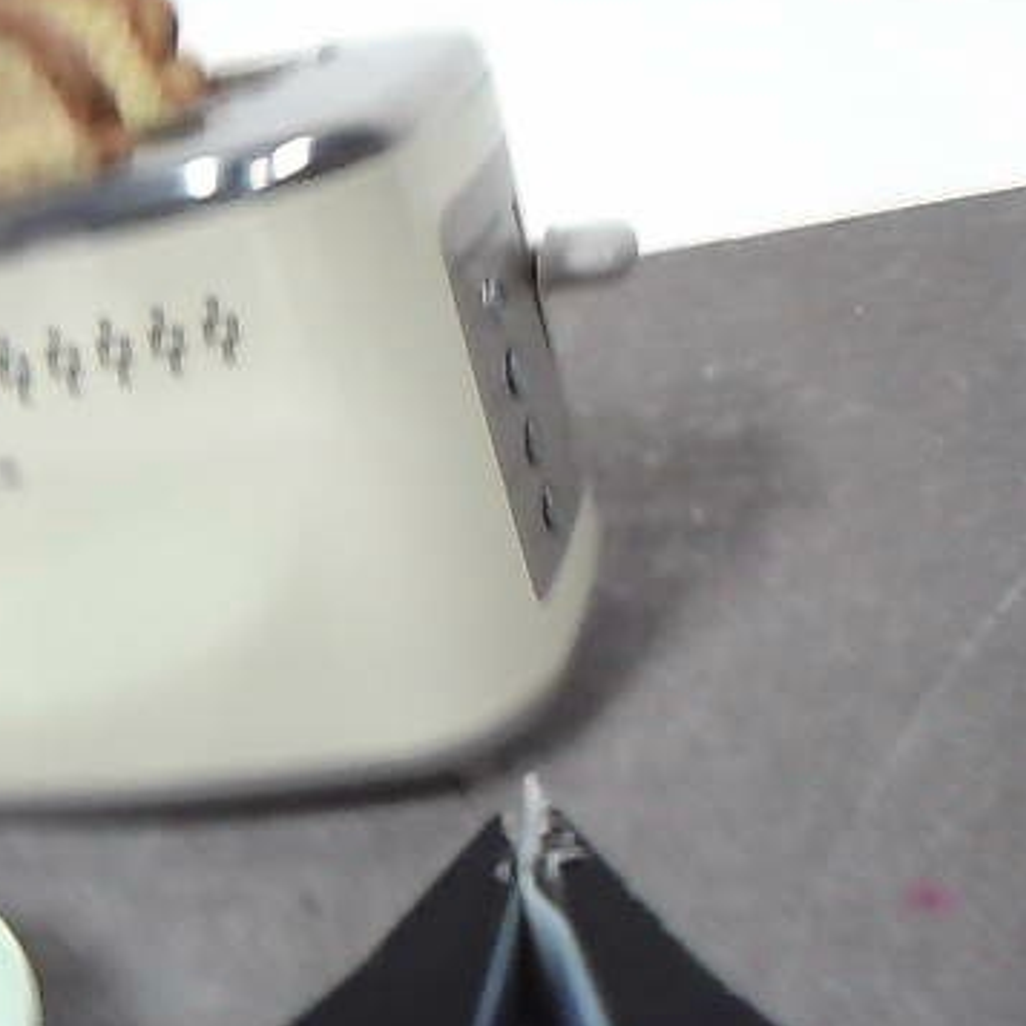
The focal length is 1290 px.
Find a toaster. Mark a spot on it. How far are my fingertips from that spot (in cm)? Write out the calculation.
Where the fingertips would meet: pixel (527, 846), depth ~ 13.4 cm
Toaster: pixel (156, 478), depth ~ 31.9 cm
Ahead = object depth - fingertip depth = 31.9 - 13.4 = 18.5 cm
Right of the fingertips ~ -9.1 cm
Down from the fingertips ~ -5.5 cm
Distance = sqrt(ahead**2 + right**2 + down**2) = sqrt(18.5**2 + (-9.1)**2 + (-5.5)**2) = 21.3 cm
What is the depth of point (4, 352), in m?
0.306
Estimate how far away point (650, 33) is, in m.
0.696
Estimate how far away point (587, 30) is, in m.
0.699
